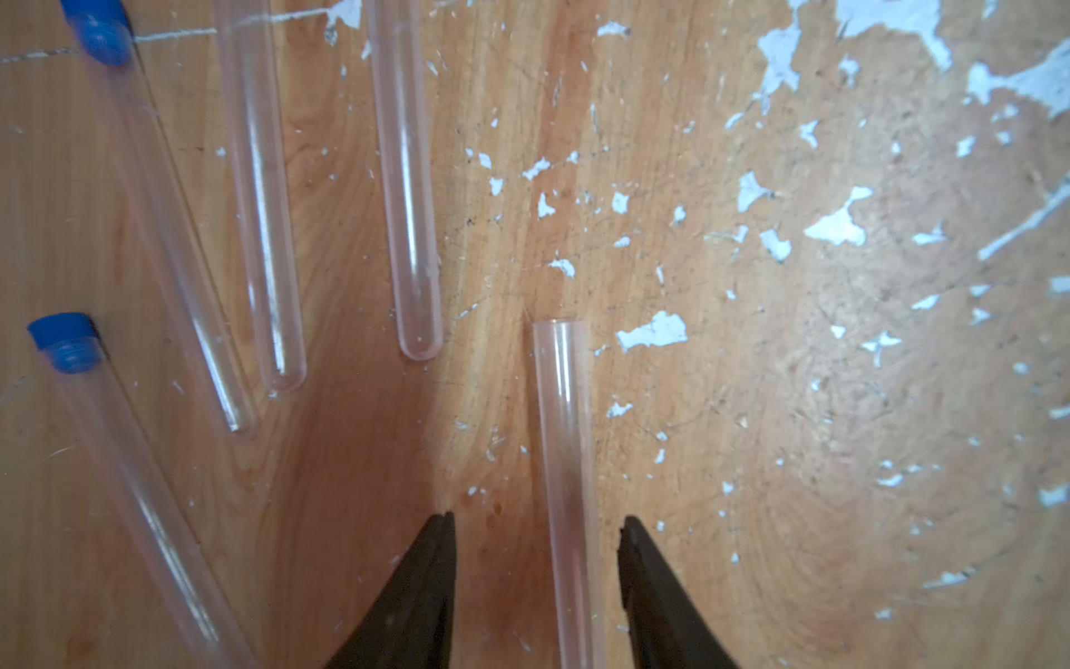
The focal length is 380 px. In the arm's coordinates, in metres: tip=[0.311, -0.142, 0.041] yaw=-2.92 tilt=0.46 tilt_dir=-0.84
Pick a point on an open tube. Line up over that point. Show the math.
Open tube: at (564, 433)
Where the gripper would land: (561, 483)
Error right in the image ≈ 0.002 m
Error up in the image ≈ 0.016 m
Image right, in the arm's axes = (cos(yaw), sin(yaw)) = (cos(-2.92), sin(-2.92)) = (-0.976, -0.220)
Image up, in the arm's axes = (-sin(yaw), cos(yaw)) = (0.220, -0.976)
Move = error right * image right + error up * image up = 0.002 * (-0.976, -0.220) + 0.016 * (0.220, -0.976) = (0.002, -0.016) m
New position = tip + move = (0.311, -0.142) + (0.002, -0.016) = (0.313, -0.158) m
Length of the move = sqrt(0.002^2 + (-0.016)^2) = 0.016 m
Lined up already (within 0.02 m)? 0.016 < 0.02, so yes
